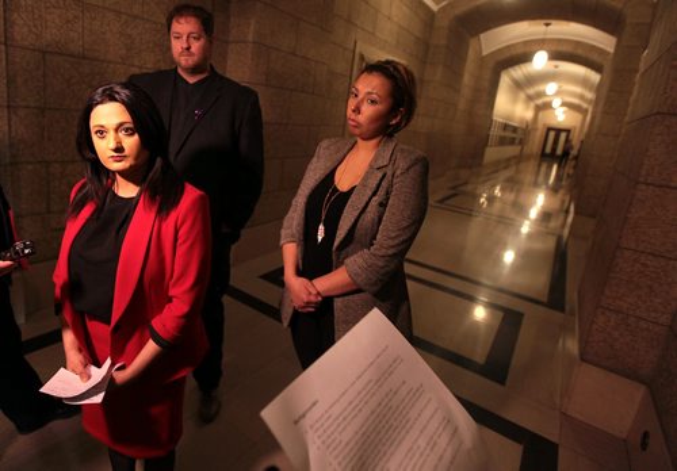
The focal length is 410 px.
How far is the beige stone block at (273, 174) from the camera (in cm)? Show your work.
Edges: (273, 158), (270, 191)
True size: about 35.4 cm
Apparent size = sqrt((273 - 270)^2 + (191 - 158)^2) = 33 px
Distance from the camera = focal length * true size / apparent size = 410 * 35.4 / 33 = 439.8 cm
